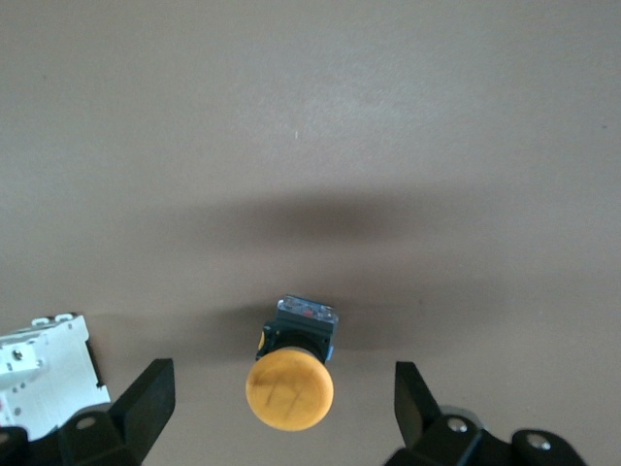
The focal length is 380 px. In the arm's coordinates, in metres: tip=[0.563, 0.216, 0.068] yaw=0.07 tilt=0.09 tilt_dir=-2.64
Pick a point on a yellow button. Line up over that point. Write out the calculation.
Yellow button: at (289, 388)
Going straight down, the gripper lands at: (288, 371)
Error right in the picture ≈ 0.001 m
Error up in the picture ≈ -0.007 m
Picture right, in the arm's axes = (cos(yaw), sin(yaw)) = (cos(0.07), sin(0.07)) = (0.998, 0.070)
Picture up, in the arm's axes = (-sin(yaw), cos(yaw)) = (-0.070, 0.998)
Move = error right × picture right + error up × picture up = 0.001 × (0.998, 0.070) + (-0.007) × (-0.070, 0.998) = (0.001, -0.007) m
Goal = tip + move = (0.563, 0.216) + (0.001, -0.007) = (0.564, 0.209) m
Distance to move = √(0.001² + (-0.007)²) = 0.007 m
Lined up before moving (within 0.02 m)? 0.007 < 0.02, so yes
